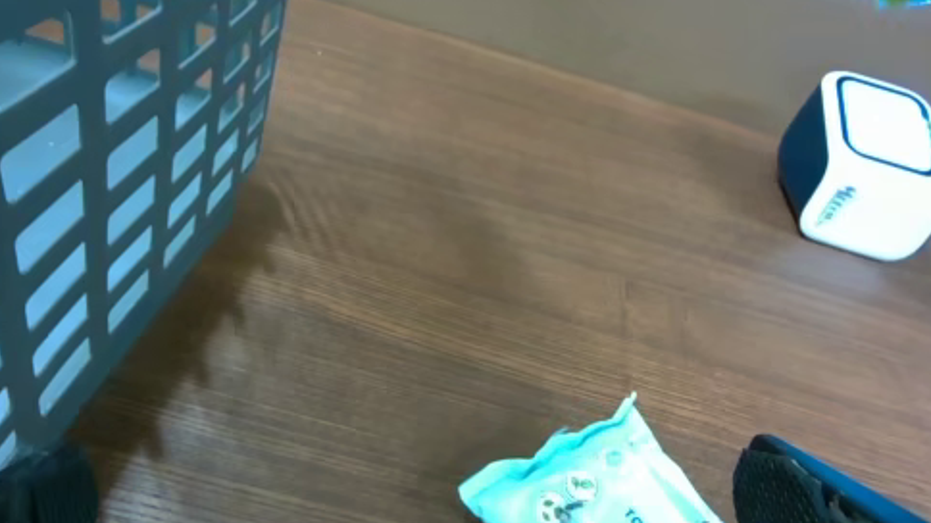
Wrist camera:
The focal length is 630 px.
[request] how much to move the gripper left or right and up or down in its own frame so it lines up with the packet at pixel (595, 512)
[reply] 2.5 in right, then 4.2 in down.
